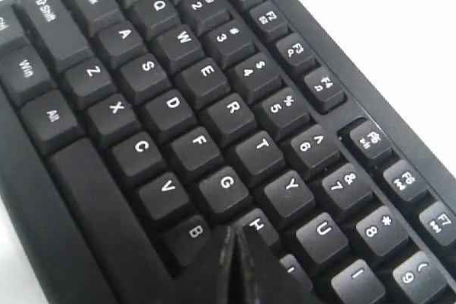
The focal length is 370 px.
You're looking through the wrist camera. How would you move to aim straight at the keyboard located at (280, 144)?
right by 1.8 cm and up by 3.1 cm
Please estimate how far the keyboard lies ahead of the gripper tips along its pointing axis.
3.7 cm
